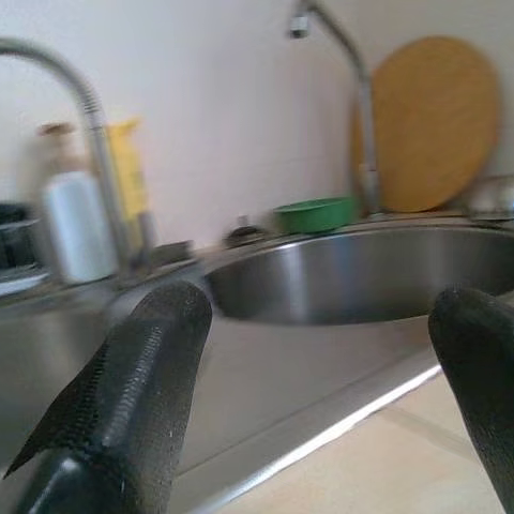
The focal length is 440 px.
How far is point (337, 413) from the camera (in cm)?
18.6
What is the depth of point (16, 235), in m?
0.492
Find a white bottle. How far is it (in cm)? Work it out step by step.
Location: (77, 218)
Edge pixels: (65, 172), (93, 281)
Span in the image = sqrt((93 - 65)^2 + (281 - 172)^2) = 113 px
True span: about 13.5 cm
Depth = focal length * true span / span in the image = 440 * 13.5 / 113 = 52.6 cm
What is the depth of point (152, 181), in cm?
62.4
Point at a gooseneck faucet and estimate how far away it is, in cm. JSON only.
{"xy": [372, 198], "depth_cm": 78.2}
